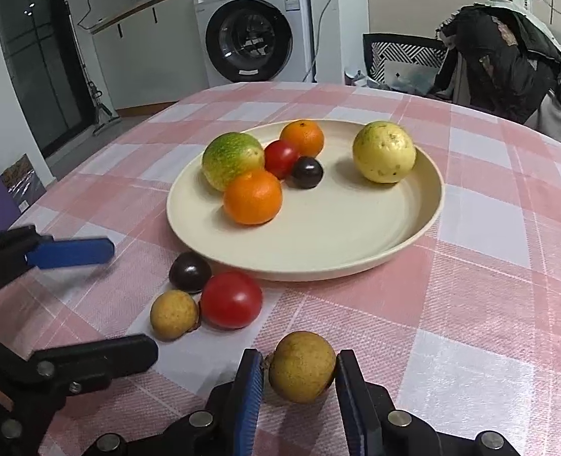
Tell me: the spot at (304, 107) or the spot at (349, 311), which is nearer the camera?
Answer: The spot at (349, 311) is in front.
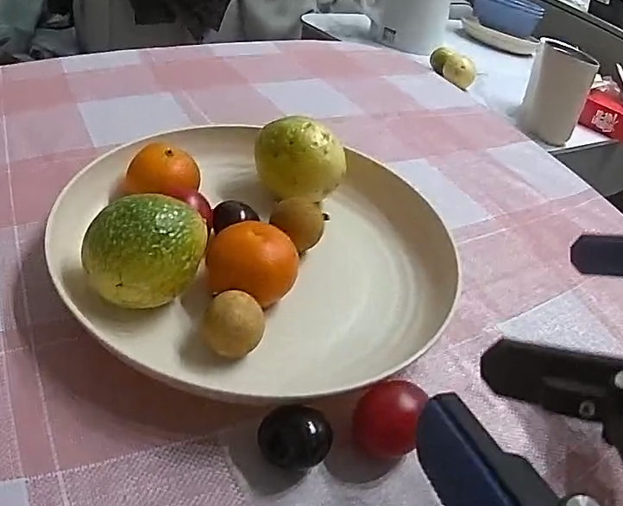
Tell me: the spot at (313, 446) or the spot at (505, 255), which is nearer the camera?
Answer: The spot at (313, 446) is in front.
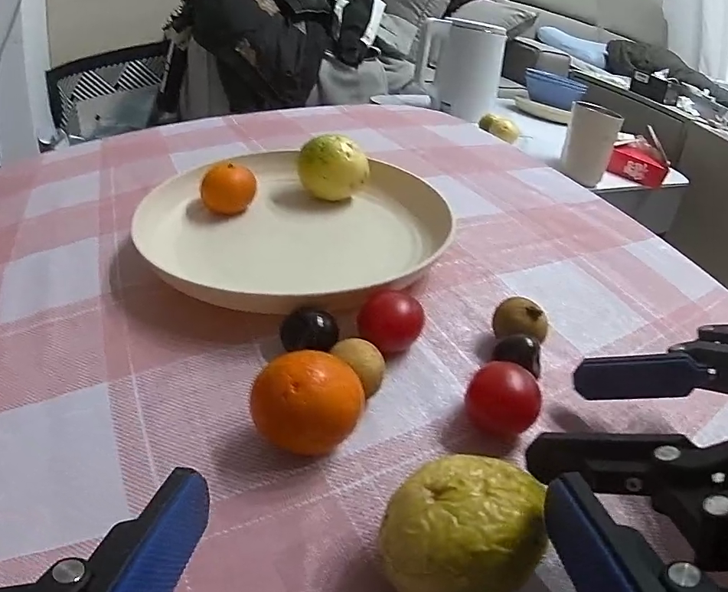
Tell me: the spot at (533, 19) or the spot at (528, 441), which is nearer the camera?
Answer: The spot at (528, 441) is in front.
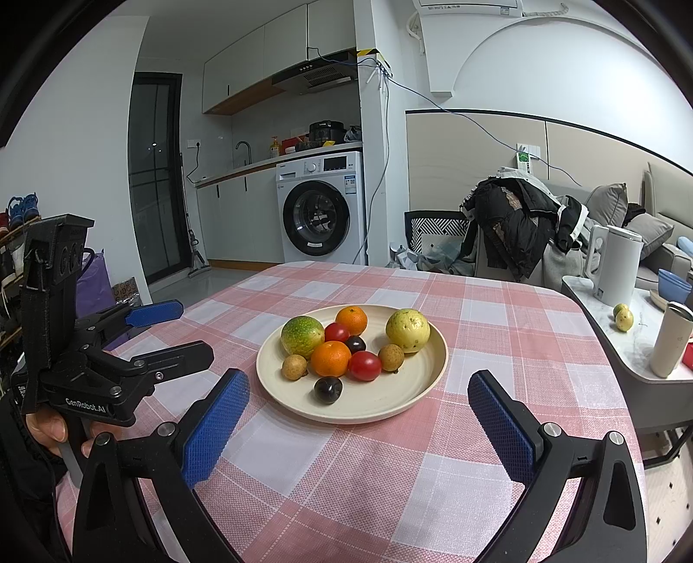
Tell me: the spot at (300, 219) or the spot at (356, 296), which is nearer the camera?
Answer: The spot at (356, 296) is in front.
